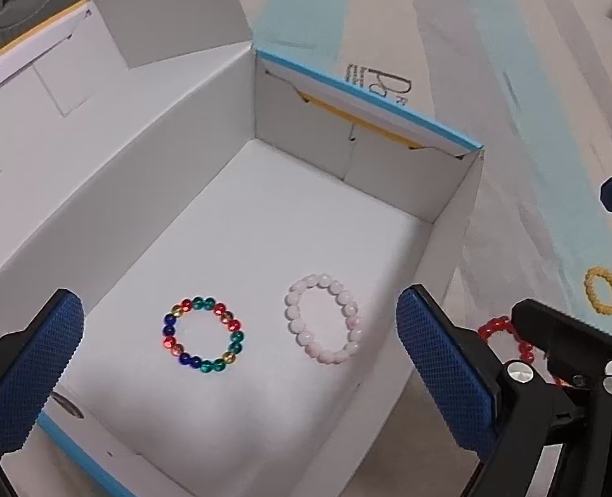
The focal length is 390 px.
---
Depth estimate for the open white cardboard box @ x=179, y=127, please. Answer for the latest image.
0.287 m
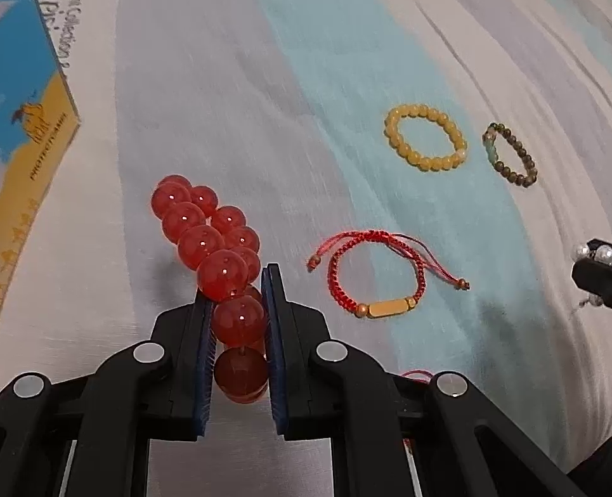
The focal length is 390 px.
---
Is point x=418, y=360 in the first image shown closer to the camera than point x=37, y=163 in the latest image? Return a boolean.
true
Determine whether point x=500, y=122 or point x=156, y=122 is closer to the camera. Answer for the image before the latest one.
point x=156, y=122
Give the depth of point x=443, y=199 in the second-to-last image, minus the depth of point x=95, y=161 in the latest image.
0.132 m
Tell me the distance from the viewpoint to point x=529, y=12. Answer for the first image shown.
0.758 m
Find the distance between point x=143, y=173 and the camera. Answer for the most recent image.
0.232 m
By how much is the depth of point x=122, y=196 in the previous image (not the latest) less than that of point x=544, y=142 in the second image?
0.068 m
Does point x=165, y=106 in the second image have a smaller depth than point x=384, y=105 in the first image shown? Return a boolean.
true
